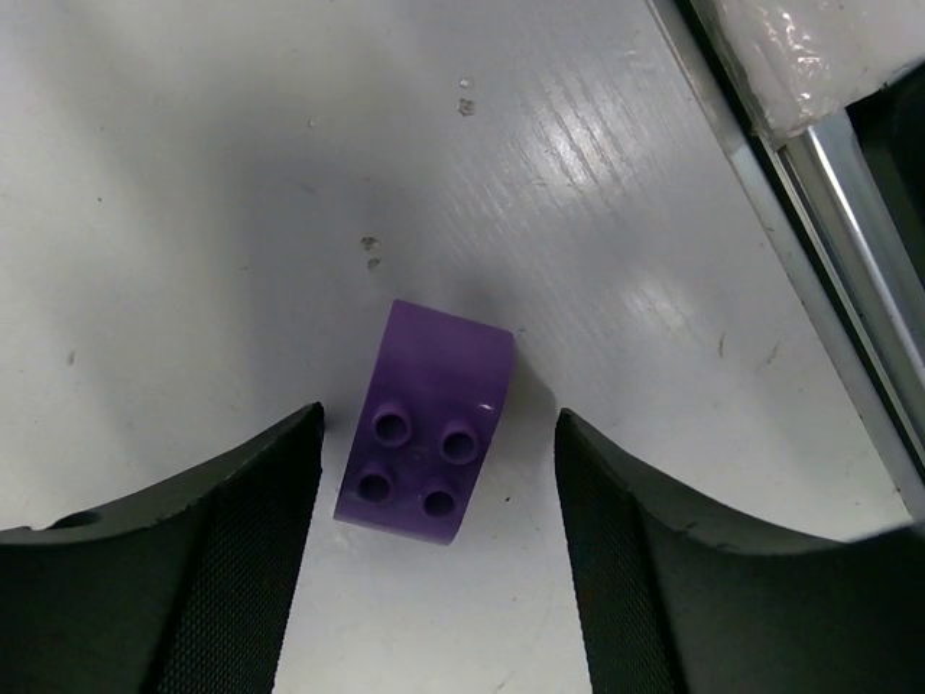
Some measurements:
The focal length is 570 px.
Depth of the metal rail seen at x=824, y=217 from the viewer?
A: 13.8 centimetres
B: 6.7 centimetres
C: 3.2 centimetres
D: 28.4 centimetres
A
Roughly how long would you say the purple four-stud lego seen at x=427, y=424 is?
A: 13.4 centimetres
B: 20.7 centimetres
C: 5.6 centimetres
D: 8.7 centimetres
C
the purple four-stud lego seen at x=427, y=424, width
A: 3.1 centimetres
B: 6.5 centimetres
A
